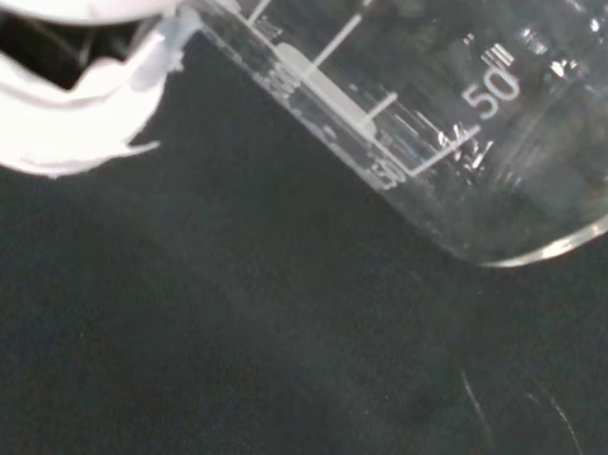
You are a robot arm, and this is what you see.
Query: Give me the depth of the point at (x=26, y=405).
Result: 20.3 cm.
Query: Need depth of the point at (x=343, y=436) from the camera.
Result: 24.0 cm.
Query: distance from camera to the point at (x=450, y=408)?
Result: 25.9 cm.
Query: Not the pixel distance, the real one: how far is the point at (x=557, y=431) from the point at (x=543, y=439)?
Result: 0.7 cm.
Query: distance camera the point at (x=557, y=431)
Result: 27.5 cm.
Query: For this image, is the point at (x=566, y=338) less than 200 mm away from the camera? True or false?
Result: False.
